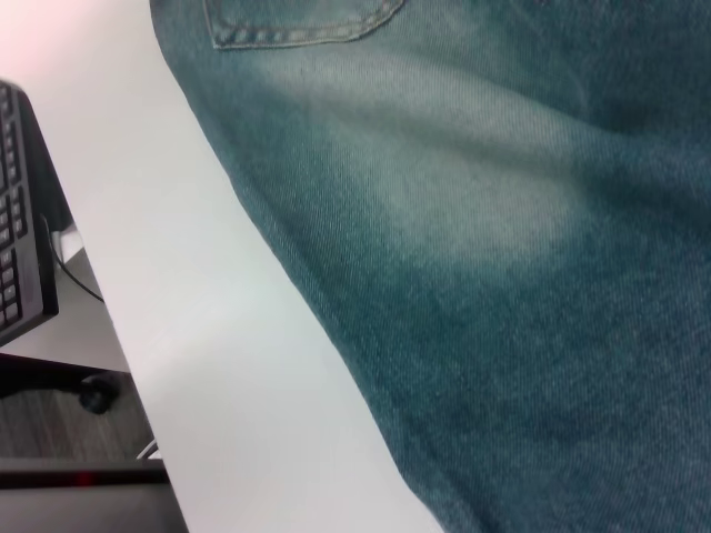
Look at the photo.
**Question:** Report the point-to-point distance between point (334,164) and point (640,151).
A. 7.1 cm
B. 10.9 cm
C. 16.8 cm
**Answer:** B

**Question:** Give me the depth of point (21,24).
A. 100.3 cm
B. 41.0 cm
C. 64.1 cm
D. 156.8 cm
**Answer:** B

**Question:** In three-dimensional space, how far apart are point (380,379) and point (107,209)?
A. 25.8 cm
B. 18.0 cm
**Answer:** B

